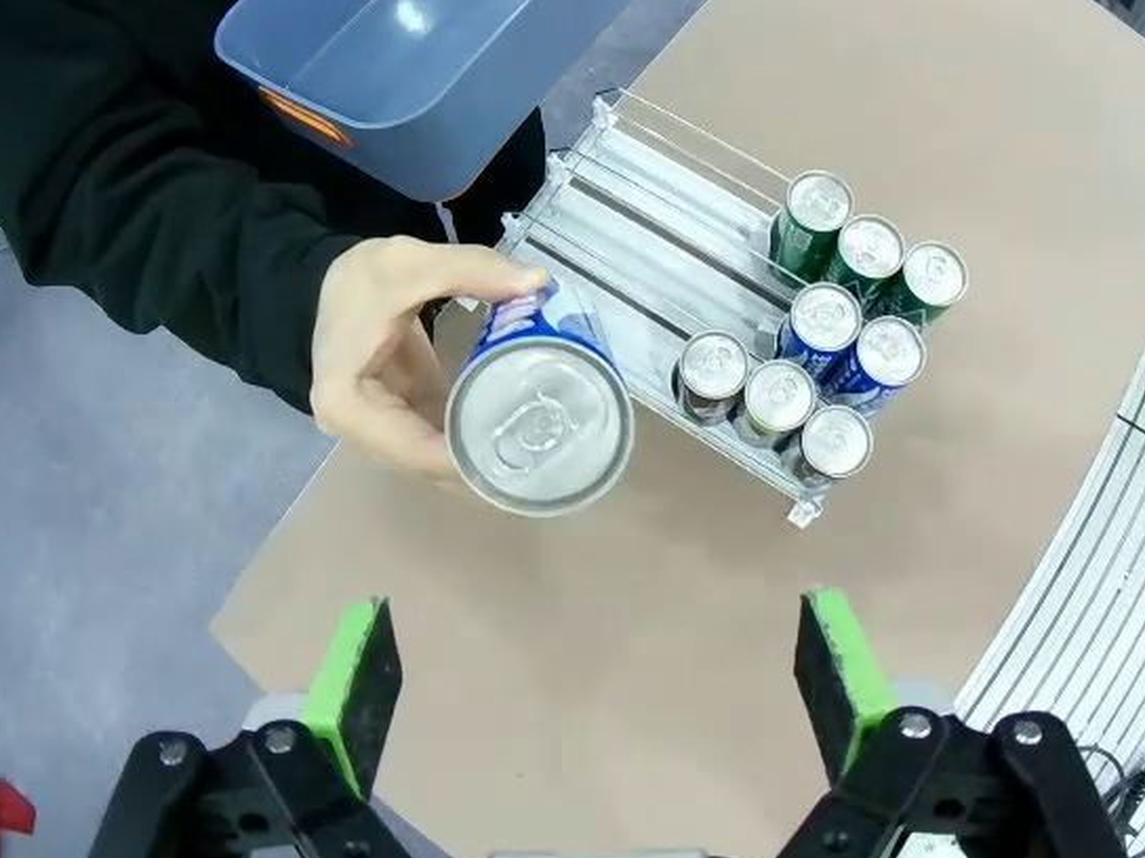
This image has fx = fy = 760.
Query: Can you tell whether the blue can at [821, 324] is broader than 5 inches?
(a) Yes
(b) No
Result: b
